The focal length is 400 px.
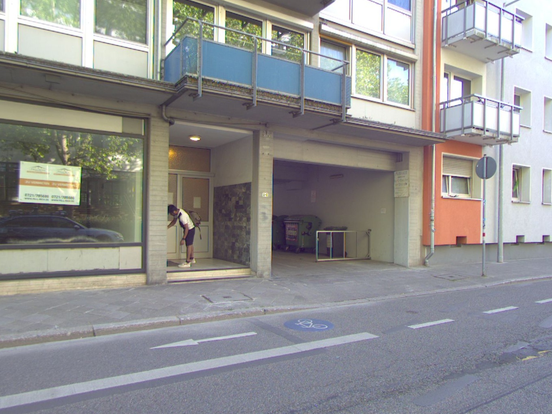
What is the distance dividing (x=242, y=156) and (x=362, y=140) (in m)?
3.55

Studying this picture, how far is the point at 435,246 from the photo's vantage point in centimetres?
1311

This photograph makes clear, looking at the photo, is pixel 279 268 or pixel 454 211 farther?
pixel 454 211

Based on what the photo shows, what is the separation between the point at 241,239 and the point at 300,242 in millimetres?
5723

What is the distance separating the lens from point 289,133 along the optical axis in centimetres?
1024

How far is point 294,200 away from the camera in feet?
57.0

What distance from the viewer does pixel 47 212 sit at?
62.8ft

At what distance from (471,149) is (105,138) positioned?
11552 mm

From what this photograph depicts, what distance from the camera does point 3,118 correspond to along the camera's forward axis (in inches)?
265

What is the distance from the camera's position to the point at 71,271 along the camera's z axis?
24.0ft

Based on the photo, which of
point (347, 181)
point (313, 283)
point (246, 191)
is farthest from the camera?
point (347, 181)

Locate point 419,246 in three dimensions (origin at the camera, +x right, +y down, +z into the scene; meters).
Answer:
(4.42, 1.17, 12.60)

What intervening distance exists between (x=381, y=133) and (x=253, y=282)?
17.7ft

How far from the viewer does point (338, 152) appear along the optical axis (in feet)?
37.9

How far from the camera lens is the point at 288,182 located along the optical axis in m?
17.2

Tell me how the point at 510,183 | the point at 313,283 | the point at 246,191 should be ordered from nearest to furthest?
the point at 313,283, the point at 246,191, the point at 510,183

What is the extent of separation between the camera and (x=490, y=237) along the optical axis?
570 inches

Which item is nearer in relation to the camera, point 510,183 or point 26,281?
point 26,281

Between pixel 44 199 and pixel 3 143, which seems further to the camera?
pixel 3 143

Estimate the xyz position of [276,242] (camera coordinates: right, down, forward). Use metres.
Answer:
(0.02, 1.51, 17.58)

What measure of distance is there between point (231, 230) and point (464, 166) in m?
8.72

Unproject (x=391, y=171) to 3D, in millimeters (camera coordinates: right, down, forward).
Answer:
(3642, -1070, 12910)

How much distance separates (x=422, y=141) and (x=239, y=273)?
6.81m
